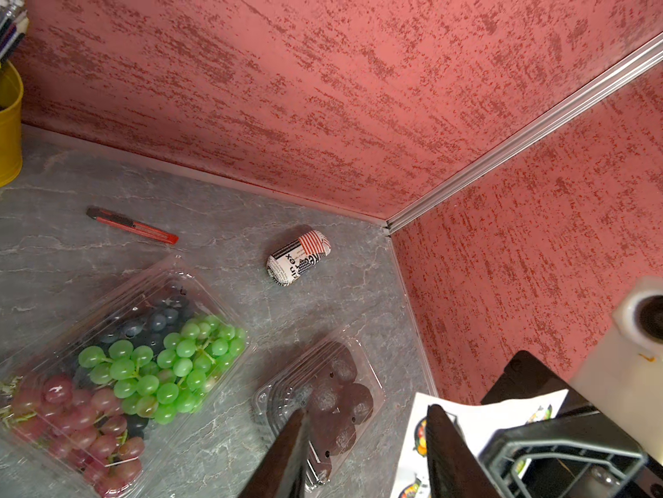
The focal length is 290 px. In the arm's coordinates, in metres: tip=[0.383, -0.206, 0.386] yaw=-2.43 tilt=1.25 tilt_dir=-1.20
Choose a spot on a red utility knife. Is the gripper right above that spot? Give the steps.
Red utility knife: pixel (109, 217)
Spot straight below the gripper: (131, 464)
Gap right in the picture: about -0.117 m
Gap up in the picture: about 0.247 m
Picture right, in the arm's axes = (cos(yaw), sin(yaw)) = (cos(-2.43), sin(-2.43)) = (-0.757, -0.653)
Picture up, in the arm's axes = (-sin(yaw), cos(yaw)) = (0.653, -0.757)
Move = gap right * picture right + gap up * picture up = -0.117 * (-0.757, -0.653) + 0.247 * (0.653, -0.757) = (0.250, -0.111) m
Goal = tip + move = (0.383, -0.206) + (0.250, -0.111) = (0.633, -0.317) m
Length of the move = sqrt(0.250^2 + (-0.111)^2) = 0.274 m
Lined up (within 0.02 m)? 0.274 >= 0.02, so no
